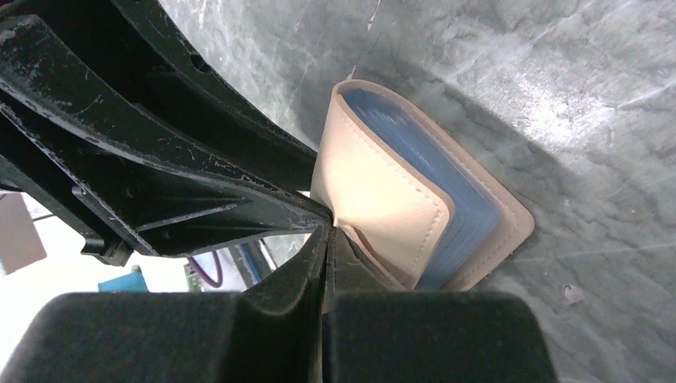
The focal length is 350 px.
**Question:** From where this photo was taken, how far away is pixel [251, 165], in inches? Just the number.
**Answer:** 6.4

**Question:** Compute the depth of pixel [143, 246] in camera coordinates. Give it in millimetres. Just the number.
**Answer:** 149

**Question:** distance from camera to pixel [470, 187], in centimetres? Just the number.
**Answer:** 10.8

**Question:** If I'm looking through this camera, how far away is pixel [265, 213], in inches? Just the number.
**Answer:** 5.8

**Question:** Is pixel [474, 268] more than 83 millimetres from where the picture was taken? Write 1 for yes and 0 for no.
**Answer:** 1

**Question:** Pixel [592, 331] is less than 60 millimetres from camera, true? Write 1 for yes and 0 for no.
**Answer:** 0

